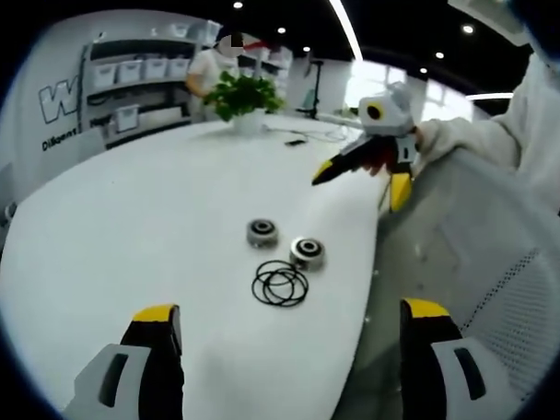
The estimated depth of point (350, 195) from the camera is 0.39 m.
Out of point (378, 280) and point (194, 335), closest to the camera is point (194, 335).
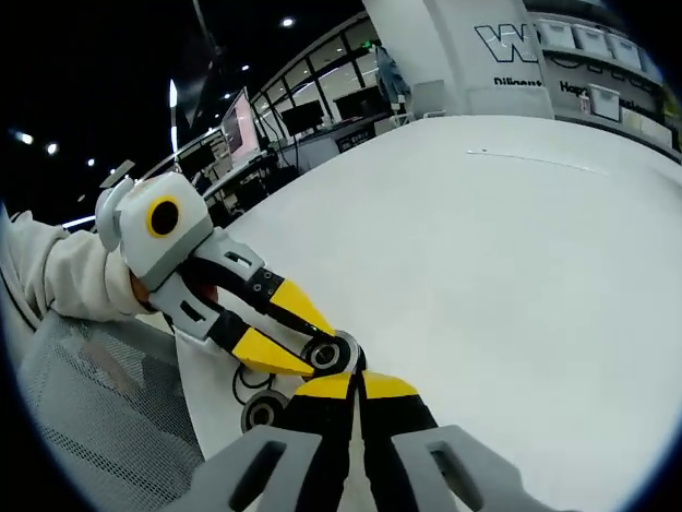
The estimated depth of point (483, 259) from the camera is 0.17 m.
Out of point (467, 276) and point (446, 129), closest to the camera is point (467, 276).
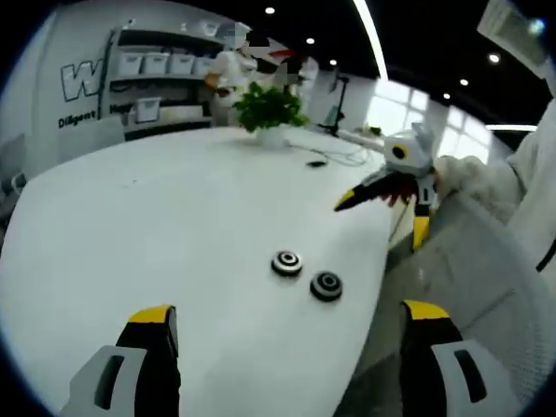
The estimated depth of point (170, 242) from the camera is 0.27 m.
Out of point (408, 150) and point (433, 229), closest to the camera is point (408, 150).
